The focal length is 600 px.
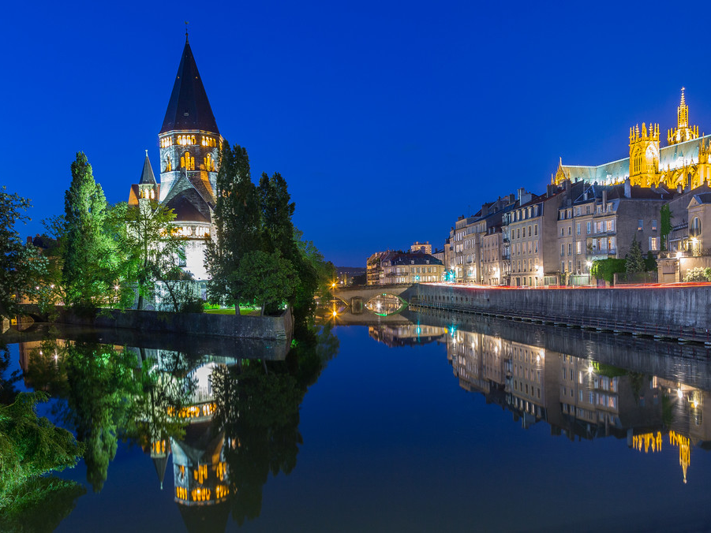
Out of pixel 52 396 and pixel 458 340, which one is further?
pixel 458 340

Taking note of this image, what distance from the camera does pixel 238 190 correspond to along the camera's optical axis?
49562 millimetres

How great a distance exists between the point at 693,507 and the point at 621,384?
14.6 m

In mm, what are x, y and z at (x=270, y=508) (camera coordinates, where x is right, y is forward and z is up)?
(-1998, 14159, -5675)

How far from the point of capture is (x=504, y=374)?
1258 inches

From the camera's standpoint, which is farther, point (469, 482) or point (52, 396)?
point (52, 396)

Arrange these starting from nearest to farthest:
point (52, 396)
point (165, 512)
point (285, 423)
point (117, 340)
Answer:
point (165, 512) → point (285, 423) → point (52, 396) → point (117, 340)

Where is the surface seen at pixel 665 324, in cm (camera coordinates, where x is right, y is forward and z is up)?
(2164, 4176, -405)

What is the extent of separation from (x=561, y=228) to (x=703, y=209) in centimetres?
2344

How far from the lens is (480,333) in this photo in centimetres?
5336

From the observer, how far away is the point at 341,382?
30933mm

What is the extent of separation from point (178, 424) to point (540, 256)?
6534cm

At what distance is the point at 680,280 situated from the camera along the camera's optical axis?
178ft

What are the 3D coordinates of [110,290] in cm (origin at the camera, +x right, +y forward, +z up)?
(-2179, 5396, -215)

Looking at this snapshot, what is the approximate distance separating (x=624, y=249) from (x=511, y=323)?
17.4m

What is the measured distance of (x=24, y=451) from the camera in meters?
13.5

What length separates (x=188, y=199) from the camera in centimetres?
7596

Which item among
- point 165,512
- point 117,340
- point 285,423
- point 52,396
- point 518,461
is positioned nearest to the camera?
point 165,512

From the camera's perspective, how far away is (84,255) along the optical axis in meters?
53.6

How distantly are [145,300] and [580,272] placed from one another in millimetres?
50173

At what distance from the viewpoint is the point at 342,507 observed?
46.1 ft

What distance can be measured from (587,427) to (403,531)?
35.3ft
